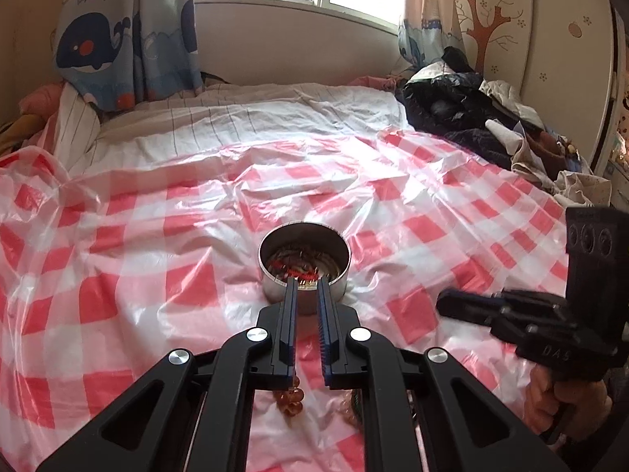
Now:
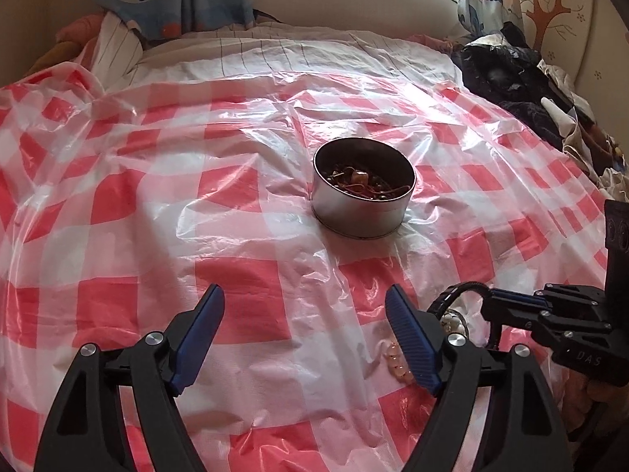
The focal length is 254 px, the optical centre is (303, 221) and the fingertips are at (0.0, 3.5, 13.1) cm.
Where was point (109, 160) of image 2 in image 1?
[84, 259]
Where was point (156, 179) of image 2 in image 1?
[129, 282]
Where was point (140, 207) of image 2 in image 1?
[121, 311]
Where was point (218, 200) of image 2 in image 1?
[183, 300]
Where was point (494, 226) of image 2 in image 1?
[434, 279]
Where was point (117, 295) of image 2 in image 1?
[118, 385]
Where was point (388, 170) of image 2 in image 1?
[328, 246]
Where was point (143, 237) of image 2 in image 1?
[129, 337]
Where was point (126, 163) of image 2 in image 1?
[100, 264]
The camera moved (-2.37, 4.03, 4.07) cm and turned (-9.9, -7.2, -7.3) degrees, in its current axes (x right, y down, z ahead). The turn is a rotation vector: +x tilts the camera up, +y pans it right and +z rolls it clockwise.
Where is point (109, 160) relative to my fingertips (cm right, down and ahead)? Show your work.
In image 1: (84, 259)
Lens distortion: too large to triangulate
Estimated depth ≈ 21.7 cm
Right of the camera ≈ -21.7 cm
Down from the camera ≈ -6.8 cm
From the fingertips = (right, down, depth) - fingertips = (-21.7, -6.8, 21.7) - (0.0, 3.5, 13.1) = (-21.7, -10.3, 8.6) cm
Between the fingers? no
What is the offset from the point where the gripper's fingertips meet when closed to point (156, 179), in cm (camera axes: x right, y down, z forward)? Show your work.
In image 1: (129, 282)
Lens distortion: too large to triangulate
Estimated depth ≈ 19.8 cm
Right of the camera ≈ -13.2 cm
Down from the camera ≈ -3.8 cm
From the fingertips = (right, down, depth) - fingertips = (-13.2, -3.8, 19.8) - (0.0, 3.5, 13.1) = (-13.2, -7.3, 6.7) cm
Between the fingers? no
